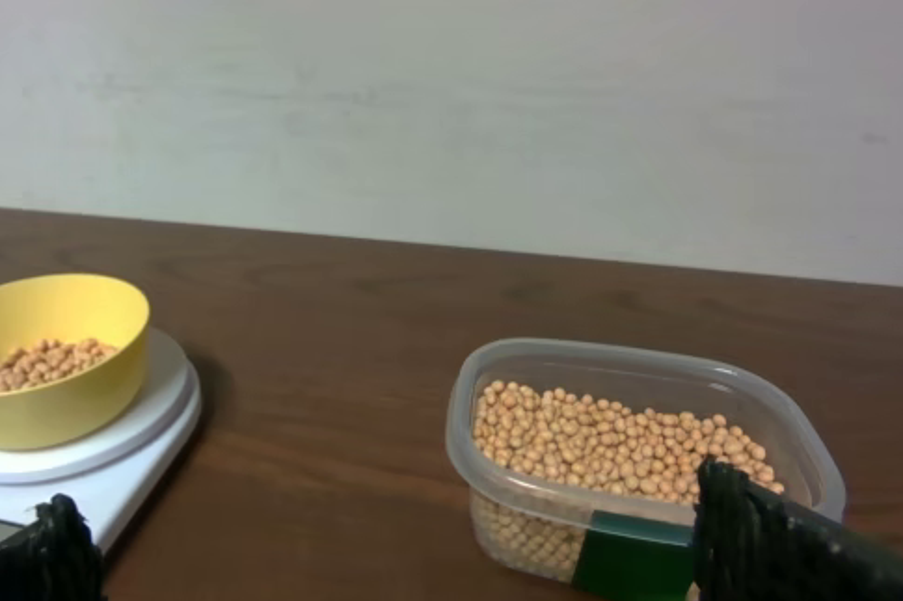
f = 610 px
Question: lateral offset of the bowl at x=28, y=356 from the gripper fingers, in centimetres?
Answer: 20.3 cm to the left

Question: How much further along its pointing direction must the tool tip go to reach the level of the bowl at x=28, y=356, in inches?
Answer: 9.4 in

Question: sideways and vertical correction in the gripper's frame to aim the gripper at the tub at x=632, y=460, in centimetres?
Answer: 12.1 cm to the right, then 10.3 cm down

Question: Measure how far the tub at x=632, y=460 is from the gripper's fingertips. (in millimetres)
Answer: 226 mm

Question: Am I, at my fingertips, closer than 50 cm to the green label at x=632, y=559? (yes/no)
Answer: yes

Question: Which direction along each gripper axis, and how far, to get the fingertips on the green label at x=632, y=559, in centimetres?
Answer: 10.6 cm to the right, then 11.8 cm down, then 11.5 cm forward

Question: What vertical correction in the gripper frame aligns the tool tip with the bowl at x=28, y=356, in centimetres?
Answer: 8.9 cm down

